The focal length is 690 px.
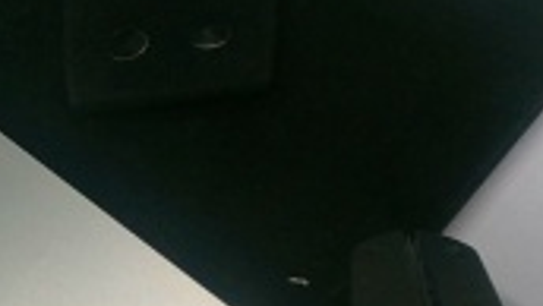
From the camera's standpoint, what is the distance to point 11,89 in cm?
15.2

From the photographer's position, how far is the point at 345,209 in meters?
0.105

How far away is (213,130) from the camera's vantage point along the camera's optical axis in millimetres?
139

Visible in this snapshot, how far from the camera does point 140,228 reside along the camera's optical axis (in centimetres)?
12.7

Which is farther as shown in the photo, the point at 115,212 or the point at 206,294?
the point at 115,212

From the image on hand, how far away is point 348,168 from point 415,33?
4.1 centimetres

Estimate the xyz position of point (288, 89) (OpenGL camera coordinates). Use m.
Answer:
(0.004, 0.013, -0.143)

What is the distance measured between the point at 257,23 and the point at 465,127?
0.051 metres

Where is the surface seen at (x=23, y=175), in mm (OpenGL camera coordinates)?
(-47, -5, -138)

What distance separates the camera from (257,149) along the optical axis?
13.4cm

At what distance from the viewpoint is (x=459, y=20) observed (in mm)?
150

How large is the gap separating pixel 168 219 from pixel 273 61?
0.042 m

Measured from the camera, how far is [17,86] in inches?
5.99

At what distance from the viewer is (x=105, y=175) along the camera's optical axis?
0.135 metres

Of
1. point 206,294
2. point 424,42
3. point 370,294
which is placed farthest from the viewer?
point 424,42

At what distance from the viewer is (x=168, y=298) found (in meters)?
0.117

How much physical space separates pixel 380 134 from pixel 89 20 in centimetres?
7.0

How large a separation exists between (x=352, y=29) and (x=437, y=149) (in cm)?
3.7

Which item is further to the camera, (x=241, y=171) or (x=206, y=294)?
(x=241, y=171)

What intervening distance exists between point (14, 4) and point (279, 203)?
9.4cm

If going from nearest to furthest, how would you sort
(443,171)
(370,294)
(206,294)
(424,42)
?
(370,294), (206,294), (443,171), (424,42)

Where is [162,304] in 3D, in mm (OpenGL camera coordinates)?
(-18, -26, -117)

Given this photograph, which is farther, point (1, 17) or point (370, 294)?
point (1, 17)
